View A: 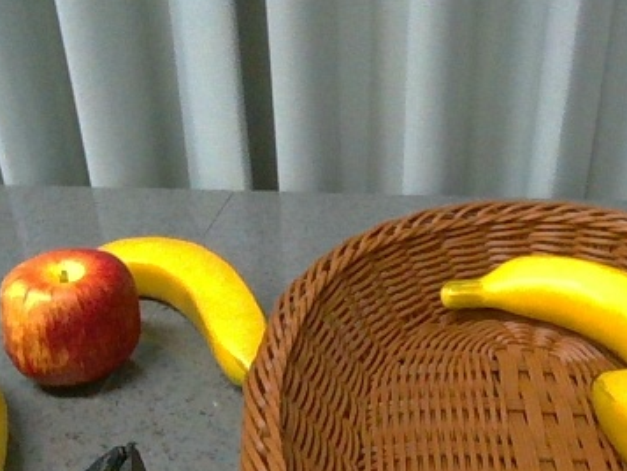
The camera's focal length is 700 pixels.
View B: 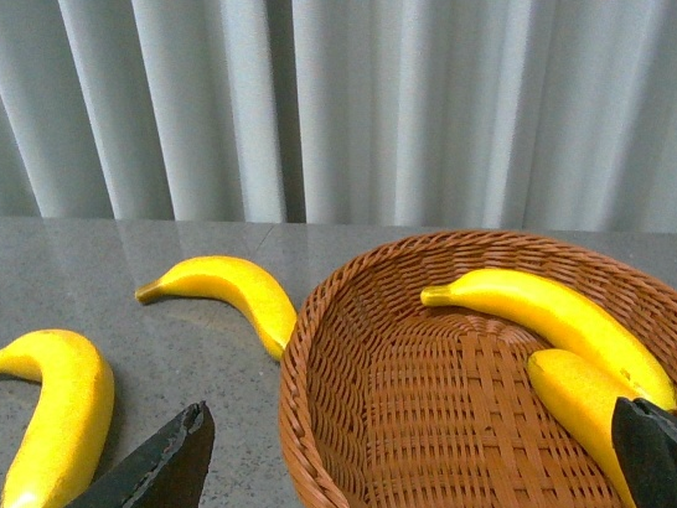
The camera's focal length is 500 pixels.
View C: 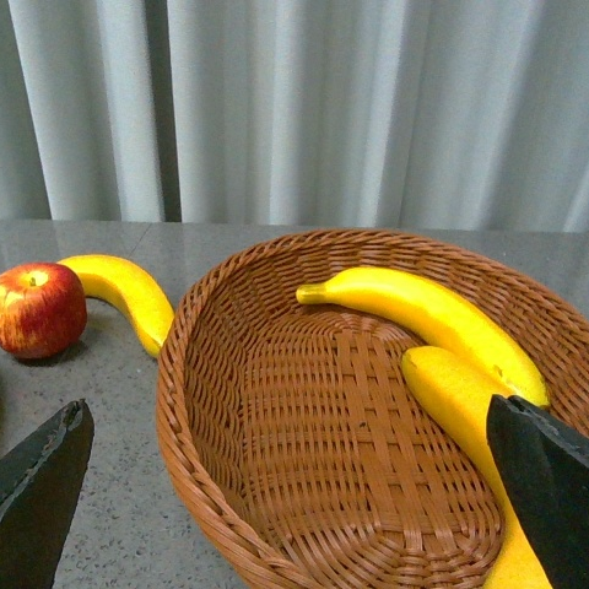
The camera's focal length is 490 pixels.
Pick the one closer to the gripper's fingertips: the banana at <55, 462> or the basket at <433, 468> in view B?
the basket
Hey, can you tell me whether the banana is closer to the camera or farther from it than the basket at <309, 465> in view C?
farther
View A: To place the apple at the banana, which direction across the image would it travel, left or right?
right
